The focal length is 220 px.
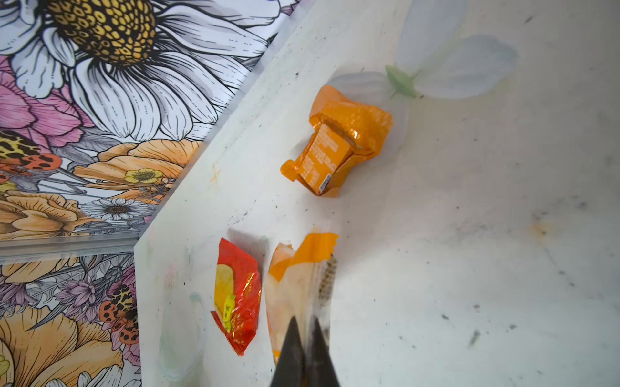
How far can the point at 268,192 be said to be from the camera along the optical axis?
0.228 metres

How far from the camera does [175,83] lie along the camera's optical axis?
26.8 centimetres

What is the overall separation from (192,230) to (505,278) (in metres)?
0.376

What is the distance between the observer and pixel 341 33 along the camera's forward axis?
6.77 inches

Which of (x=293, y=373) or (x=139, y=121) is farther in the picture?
(x=139, y=121)

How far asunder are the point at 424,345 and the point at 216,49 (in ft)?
1.048

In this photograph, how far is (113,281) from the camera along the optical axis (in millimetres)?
615

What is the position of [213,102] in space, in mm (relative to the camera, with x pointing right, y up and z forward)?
(-129, 138, 310)

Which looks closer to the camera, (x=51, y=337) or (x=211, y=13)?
(x=211, y=13)

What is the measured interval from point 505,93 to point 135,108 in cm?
36.9

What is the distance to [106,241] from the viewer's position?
617mm

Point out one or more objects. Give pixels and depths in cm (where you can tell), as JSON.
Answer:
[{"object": "orange packet", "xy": [338, 143], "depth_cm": 15.0}, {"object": "red packet", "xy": [236, 294], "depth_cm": 21.3}, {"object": "orange-white snack packet", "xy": [294, 281]}]

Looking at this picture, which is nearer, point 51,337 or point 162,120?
point 162,120

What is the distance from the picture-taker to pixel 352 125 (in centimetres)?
14.0

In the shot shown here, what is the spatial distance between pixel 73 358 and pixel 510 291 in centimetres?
82.5

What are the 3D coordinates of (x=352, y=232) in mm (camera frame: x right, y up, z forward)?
(36, -19, 162)

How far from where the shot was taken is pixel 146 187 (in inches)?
17.99

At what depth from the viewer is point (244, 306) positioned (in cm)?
22.2
